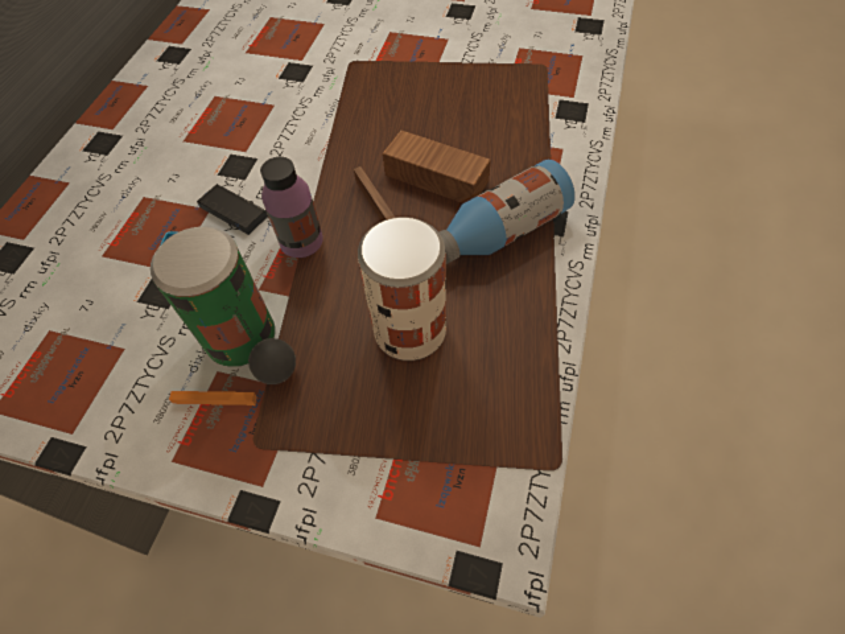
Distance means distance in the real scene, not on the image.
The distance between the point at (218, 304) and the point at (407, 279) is 6 inches.
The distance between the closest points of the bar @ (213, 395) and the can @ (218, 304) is 1 inch.
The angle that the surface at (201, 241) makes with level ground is 0 deg.
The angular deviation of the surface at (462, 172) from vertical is 89 deg.
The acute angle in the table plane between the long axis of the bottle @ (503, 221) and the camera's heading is 60 deg.
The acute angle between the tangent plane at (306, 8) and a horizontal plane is 0 deg.
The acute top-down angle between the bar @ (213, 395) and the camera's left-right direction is 2 deg.
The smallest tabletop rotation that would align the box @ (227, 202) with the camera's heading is 52 deg.
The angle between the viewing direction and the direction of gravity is 32 deg.
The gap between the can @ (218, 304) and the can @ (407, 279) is 4 inches.
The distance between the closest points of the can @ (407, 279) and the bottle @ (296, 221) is 4 inches.
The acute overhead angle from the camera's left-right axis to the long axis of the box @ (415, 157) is 28 deg.
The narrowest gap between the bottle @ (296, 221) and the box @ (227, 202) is 1 inch.
